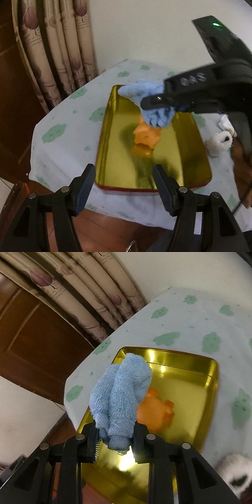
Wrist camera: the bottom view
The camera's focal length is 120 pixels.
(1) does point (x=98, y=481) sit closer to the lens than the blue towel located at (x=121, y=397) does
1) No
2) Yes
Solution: 1) No
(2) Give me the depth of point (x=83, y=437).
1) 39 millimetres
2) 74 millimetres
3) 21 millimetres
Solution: 2) 74 millimetres
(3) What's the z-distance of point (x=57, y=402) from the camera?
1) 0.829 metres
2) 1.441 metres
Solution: 1) 0.829 metres
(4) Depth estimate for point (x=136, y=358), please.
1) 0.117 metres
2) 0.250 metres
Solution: 1) 0.117 metres
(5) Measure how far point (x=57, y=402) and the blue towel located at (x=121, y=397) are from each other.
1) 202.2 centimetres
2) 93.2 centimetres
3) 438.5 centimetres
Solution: 2) 93.2 centimetres
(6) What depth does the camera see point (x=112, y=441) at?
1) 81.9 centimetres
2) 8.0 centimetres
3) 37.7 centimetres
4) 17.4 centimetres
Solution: 2) 8.0 centimetres
